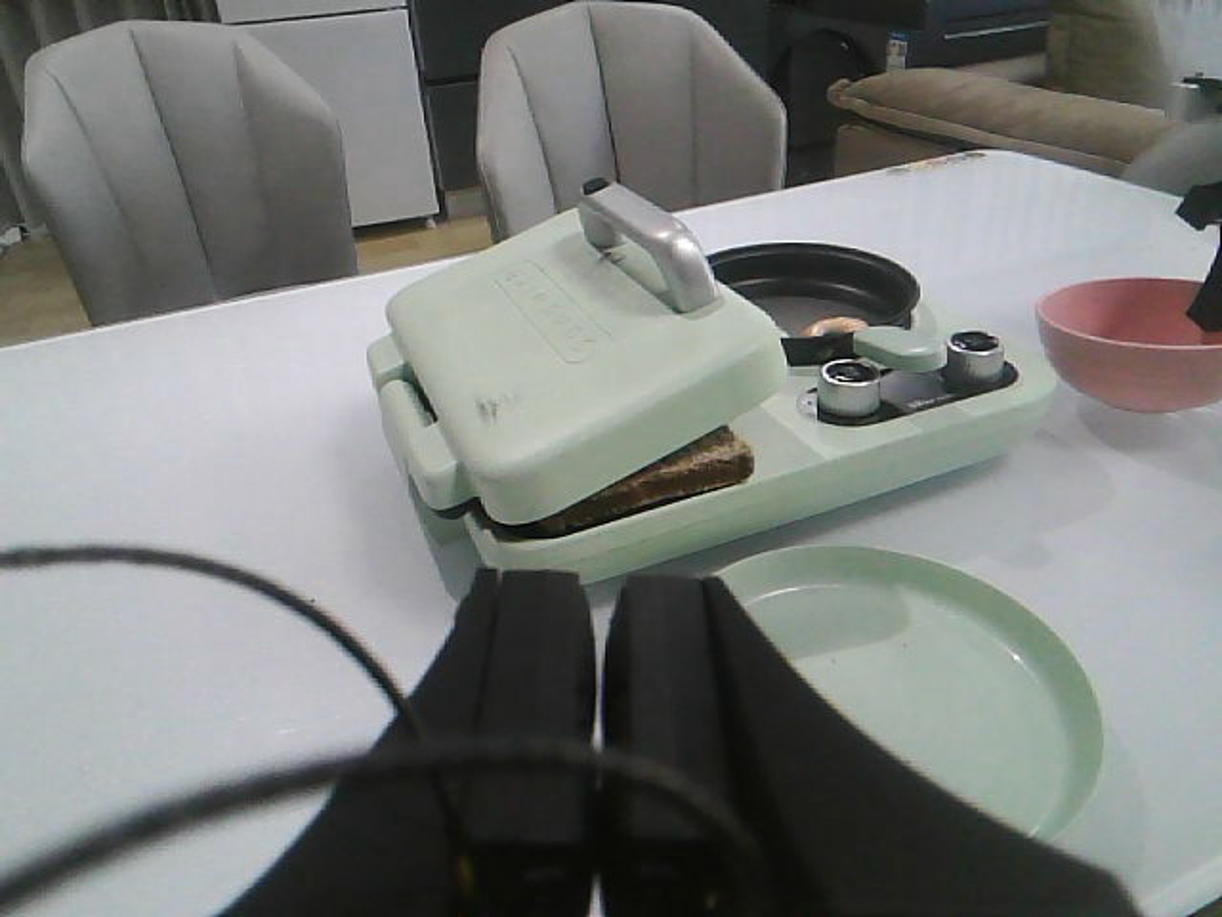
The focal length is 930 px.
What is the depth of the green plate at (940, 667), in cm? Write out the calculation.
Physical span ~ 16.5 cm
Edges: (784, 549), (1093, 781)
Apparent span = sqrt((1093 - 784)**2 + (781 - 549)**2) = 386 px
Depth = focal length * physical span / apparent span = 930 * 16.5 / 386 = 39.8 cm
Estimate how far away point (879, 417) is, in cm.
50.8
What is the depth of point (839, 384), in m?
0.503
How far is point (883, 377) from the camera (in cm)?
53.9
